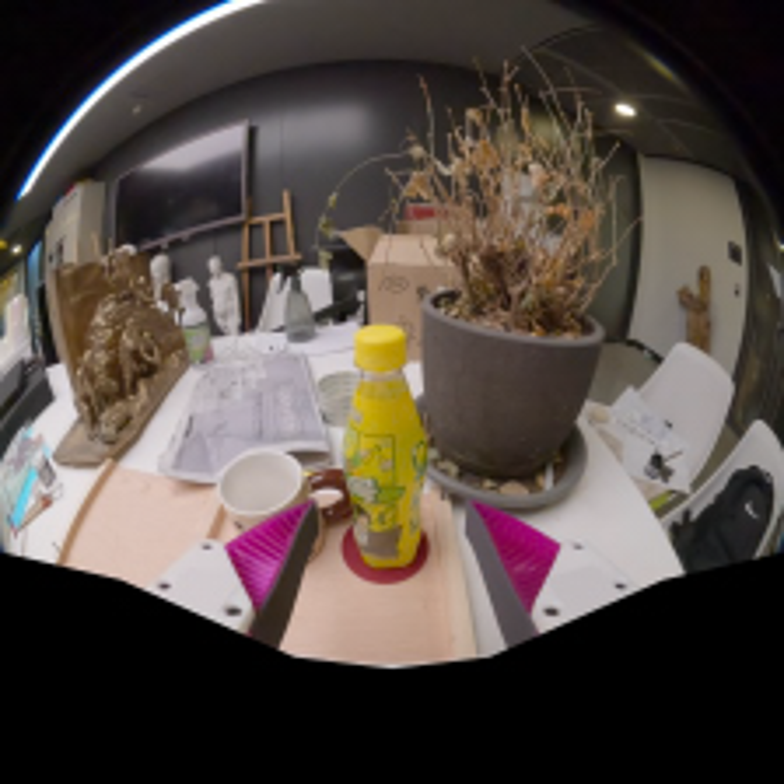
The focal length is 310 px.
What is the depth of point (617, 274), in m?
2.545
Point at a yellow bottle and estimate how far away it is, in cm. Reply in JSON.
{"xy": [386, 449], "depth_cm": 18.9}
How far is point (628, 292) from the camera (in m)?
2.651
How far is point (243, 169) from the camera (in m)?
1.617
